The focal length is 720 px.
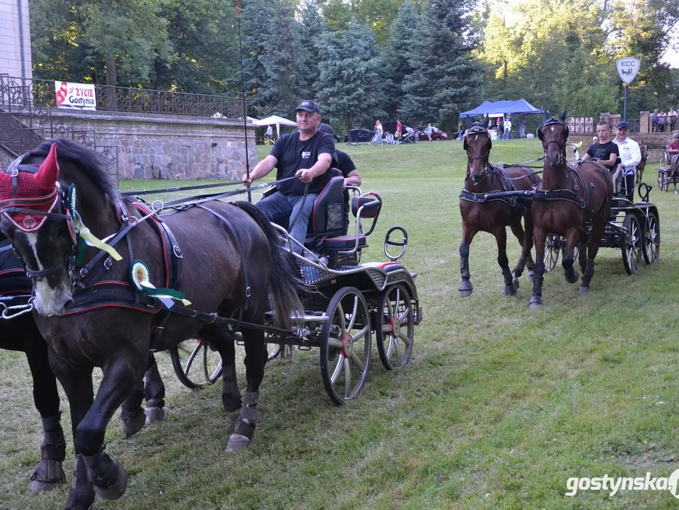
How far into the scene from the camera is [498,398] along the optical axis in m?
5.52

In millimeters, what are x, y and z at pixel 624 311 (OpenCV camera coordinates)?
(3173, 627, 8115)

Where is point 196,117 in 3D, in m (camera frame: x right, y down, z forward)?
(-5.85, -5.64, 29.52)

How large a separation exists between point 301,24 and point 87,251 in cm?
5204

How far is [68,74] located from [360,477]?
3900 centimetres

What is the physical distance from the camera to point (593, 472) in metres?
3.95

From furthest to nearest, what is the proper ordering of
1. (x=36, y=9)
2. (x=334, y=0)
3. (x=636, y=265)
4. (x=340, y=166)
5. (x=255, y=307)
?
1. (x=334, y=0)
2. (x=36, y=9)
3. (x=636, y=265)
4. (x=340, y=166)
5. (x=255, y=307)

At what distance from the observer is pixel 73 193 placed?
3420mm

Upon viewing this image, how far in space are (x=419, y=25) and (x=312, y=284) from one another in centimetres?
4838

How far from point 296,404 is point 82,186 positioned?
2.84 m

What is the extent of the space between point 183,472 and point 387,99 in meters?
50.7

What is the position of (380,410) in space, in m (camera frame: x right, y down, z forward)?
(0.31, 1.18, 5.49)

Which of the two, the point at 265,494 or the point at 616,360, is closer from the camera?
the point at 265,494

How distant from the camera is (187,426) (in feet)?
18.0

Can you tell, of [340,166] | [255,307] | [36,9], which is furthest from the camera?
[36,9]

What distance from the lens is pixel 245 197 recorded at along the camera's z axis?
13813 mm

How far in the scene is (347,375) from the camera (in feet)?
18.9

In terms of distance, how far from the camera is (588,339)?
23.1 ft

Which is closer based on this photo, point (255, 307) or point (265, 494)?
point (265, 494)

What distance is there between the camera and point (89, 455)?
361 cm

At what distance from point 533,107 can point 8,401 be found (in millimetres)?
51011

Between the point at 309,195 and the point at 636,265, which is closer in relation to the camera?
the point at 309,195

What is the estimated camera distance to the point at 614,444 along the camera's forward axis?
14.1 feet
